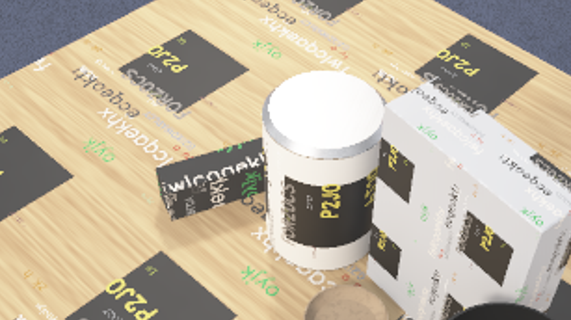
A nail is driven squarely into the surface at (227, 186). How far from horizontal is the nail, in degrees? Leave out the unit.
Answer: 0
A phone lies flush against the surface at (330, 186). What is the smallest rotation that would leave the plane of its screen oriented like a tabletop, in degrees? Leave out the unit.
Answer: 90
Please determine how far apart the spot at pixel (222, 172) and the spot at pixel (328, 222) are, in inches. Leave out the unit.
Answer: 3.8
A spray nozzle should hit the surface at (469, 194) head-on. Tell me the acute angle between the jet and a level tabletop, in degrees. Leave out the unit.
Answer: 0
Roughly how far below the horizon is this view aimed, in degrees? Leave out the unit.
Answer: 45
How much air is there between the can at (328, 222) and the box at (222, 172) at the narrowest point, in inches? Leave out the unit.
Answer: 0.4
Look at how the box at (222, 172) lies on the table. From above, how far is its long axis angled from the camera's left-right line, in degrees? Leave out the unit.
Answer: 23
